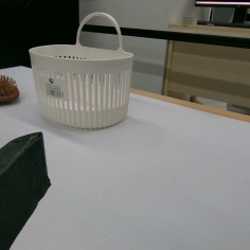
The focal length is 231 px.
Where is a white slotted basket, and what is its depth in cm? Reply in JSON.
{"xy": [82, 88], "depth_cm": 30.6}
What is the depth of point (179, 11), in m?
1.476
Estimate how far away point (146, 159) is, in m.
0.271
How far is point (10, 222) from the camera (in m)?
0.066
